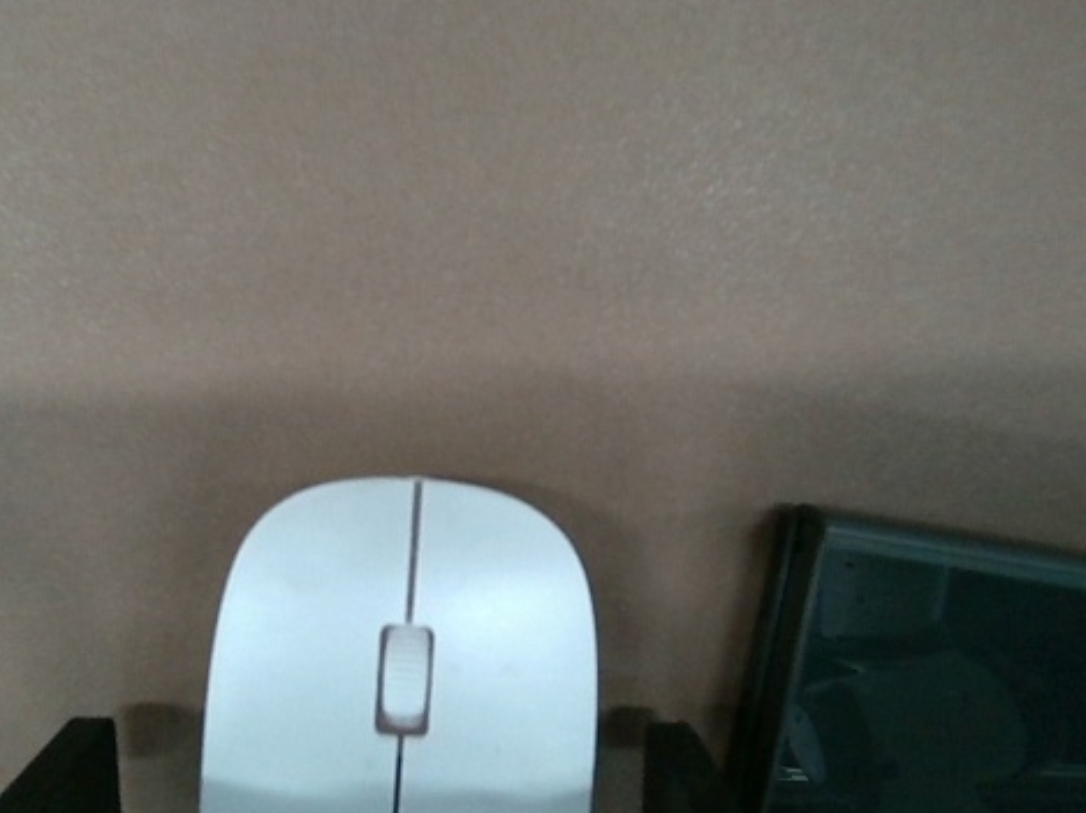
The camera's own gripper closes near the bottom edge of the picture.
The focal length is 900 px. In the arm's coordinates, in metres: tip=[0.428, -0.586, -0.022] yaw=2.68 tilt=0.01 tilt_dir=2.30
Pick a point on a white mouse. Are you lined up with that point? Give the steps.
White mouse: pixel (404, 733)
Where the gripper would land: (381, 778)
Gap right in the image ≈ 0.005 m
Gap up in the image ≈ 0.025 m
Image right, in the arm's axes = (cos(yaw), sin(yaw)) = (cos(2.68), sin(2.68)) = (-0.895, 0.445)
Image up, in the arm's axes = (-sin(yaw), cos(yaw)) = (-0.445, -0.895)
Move = gap right × image right + gap up × image up = 0.005 × (-0.895, 0.445) + 0.025 × (-0.445, -0.895) = (-0.016, -0.020) m
New position = tip + move = (0.428, -0.586) + (-0.016, -0.020) = (0.412, -0.606) m
Distance to move = √((-0.016)² + (-0.020)²) = 0.026 m
Lined up (within 0.02 m)? 0.026 ≥ 0.02, so no
